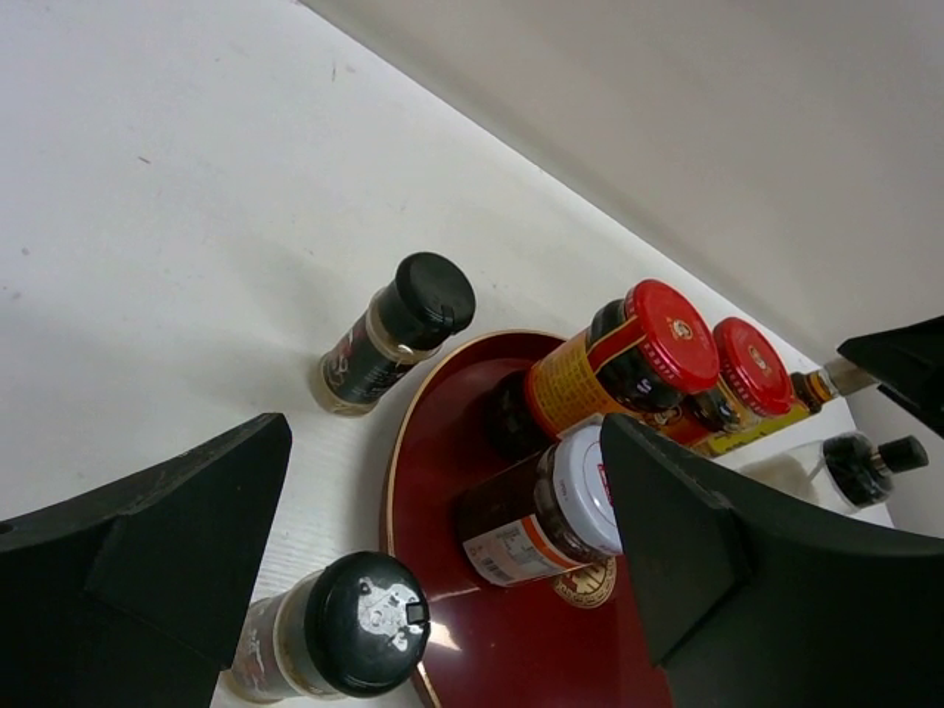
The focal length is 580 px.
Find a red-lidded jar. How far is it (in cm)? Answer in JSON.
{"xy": [643, 354], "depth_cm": 28.3}
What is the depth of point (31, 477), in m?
0.226
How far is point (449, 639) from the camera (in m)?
0.293
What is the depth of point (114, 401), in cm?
25.6
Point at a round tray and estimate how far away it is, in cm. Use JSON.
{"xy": [525, 645], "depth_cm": 31.8}
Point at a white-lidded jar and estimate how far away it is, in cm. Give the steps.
Position in the image: (539, 519)
Edge pixels: (523, 462), (555, 574)
Size in pixels = √((555 - 523)² + (574 - 462)²) = 116 px
True size ≈ 5.7 cm
Distance from the camera = focal length · true size / size in pixels = 580 · 5.7 / 116 = 28.5 cm
